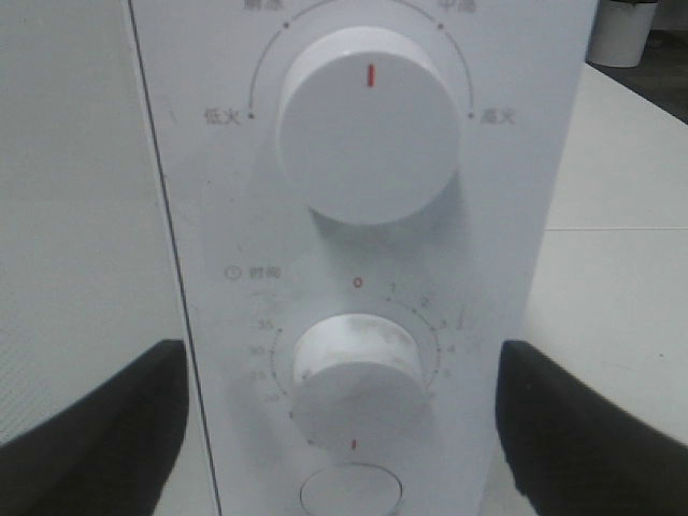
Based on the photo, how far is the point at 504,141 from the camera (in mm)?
123

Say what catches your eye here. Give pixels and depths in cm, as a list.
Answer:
- round door button (352, 493): 18.9 cm
- power knob (368, 128): 10.3 cm

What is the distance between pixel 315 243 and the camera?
0.443ft

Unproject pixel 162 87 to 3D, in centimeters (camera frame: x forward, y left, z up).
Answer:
(11.5, 3.8, 3.2)

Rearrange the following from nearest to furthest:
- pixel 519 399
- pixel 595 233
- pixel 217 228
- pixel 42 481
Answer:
1. pixel 42 481
2. pixel 519 399
3. pixel 217 228
4. pixel 595 233

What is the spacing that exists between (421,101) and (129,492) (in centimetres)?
8.5

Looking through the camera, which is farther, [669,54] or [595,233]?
[669,54]

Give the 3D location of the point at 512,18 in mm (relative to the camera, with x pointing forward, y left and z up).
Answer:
(110, -34, 44)

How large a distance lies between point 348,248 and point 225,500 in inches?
4.38

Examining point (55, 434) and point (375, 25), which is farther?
point (375, 25)

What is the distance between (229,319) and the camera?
0.15 metres

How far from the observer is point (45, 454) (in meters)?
0.07

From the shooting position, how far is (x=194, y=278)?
139 mm

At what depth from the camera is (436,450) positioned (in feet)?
0.59

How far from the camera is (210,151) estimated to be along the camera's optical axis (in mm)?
122

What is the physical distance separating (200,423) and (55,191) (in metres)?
0.08

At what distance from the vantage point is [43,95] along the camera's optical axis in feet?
0.38

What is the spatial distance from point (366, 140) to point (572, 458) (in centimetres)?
6.6
